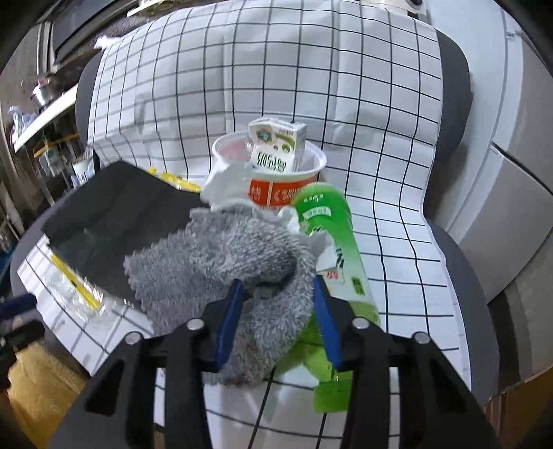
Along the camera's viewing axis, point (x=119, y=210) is 18.5 cm out.
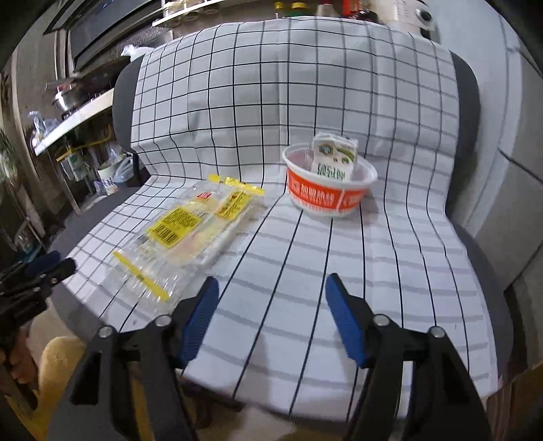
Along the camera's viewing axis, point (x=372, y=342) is 6.4 cm out.
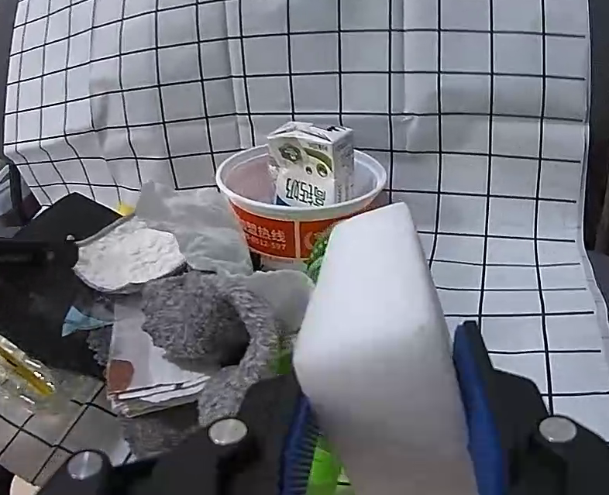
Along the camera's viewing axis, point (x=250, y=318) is 22.1 cm out.
